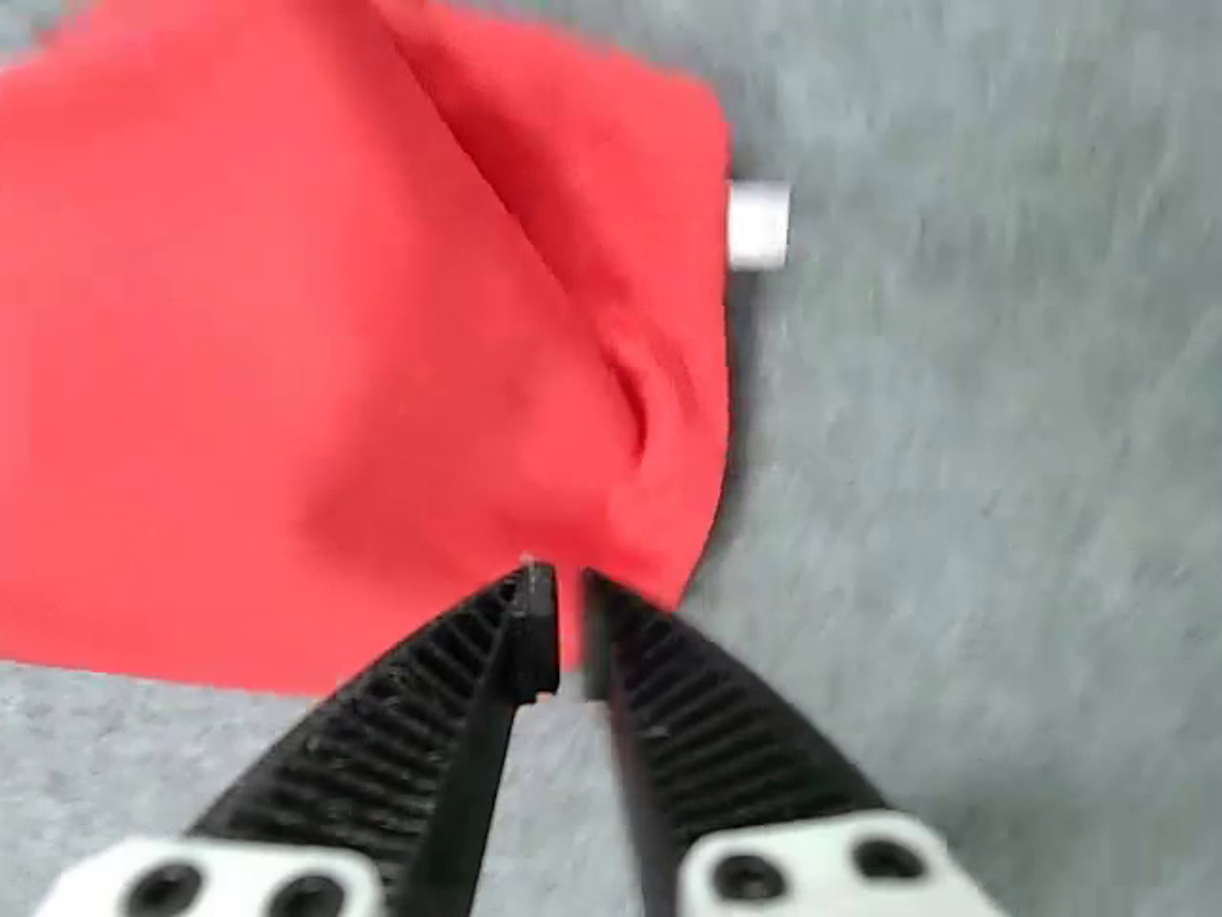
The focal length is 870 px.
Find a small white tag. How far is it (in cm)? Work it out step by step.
Pixel: (757, 214)
Edge pixels: (728, 226), (787, 226)
Size in pixels = 787 − 728 = 59 px
Actual size ≈ 1.5 cm
Distance = focal length × actual size ÷ size in pixels = 870 × 1.5 ÷ 59 = 22.1 cm
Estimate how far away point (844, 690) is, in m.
0.260
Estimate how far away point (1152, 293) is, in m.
0.232
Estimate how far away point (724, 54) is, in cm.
23.5
